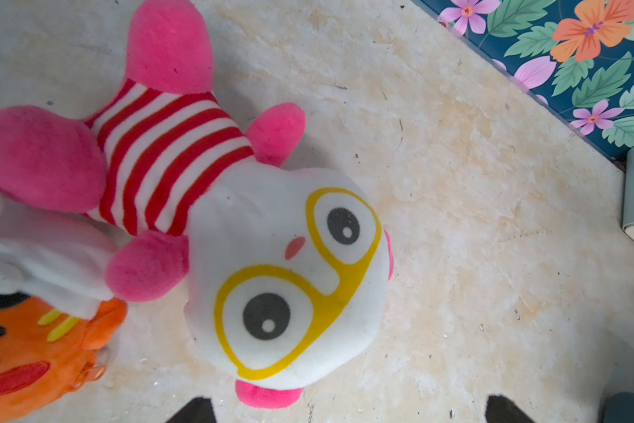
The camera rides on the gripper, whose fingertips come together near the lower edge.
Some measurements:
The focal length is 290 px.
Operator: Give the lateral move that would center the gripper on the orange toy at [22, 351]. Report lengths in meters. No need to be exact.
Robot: 0.14 m to the left
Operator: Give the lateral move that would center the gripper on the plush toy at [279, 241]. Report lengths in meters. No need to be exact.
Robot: 0.04 m to the left
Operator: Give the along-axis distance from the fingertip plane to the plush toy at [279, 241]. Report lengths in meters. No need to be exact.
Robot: About 0.06 m
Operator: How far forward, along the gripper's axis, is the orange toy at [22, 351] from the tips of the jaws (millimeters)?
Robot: About 27 mm
